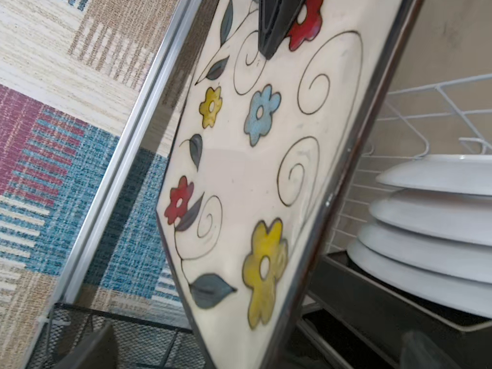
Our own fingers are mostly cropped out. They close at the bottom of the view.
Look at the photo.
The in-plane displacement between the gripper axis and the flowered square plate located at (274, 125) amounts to 1.1 centimetres right and 2.7 centimetres up.
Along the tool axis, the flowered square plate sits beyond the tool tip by 10.2 centimetres.
